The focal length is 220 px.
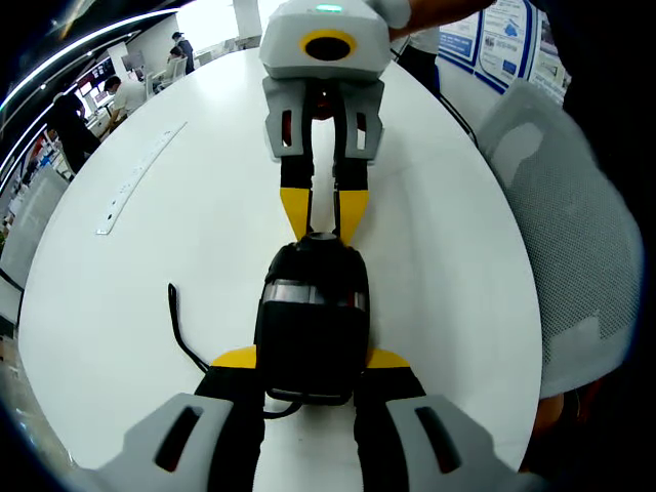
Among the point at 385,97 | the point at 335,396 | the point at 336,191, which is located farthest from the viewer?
the point at 385,97

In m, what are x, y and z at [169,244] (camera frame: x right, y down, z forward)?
(-0.165, -0.008, 0.204)

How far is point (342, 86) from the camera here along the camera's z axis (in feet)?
0.391

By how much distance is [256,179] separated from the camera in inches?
9.49

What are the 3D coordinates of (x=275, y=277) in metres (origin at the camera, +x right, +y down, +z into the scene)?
(-0.017, 0.010, 0.087)

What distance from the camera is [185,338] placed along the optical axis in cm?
15.5

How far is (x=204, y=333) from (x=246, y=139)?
276 mm

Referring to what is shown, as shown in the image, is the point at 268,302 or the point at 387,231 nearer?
the point at 268,302

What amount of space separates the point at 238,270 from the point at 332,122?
268mm

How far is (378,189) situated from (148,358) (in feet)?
0.982

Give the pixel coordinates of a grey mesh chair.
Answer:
(574, 256)

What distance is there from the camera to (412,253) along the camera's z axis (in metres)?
0.185

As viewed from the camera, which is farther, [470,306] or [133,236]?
[133,236]

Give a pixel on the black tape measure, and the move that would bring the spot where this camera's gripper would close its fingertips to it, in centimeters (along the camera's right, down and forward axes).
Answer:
(314,328), offset (-0.4, -3.0, -3.7)

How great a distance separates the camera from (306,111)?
0.426ft

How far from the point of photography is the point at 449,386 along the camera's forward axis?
126mm

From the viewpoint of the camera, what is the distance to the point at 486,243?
186 mm

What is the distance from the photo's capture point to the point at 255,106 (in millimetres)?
361

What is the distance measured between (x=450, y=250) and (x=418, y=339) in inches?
3.72
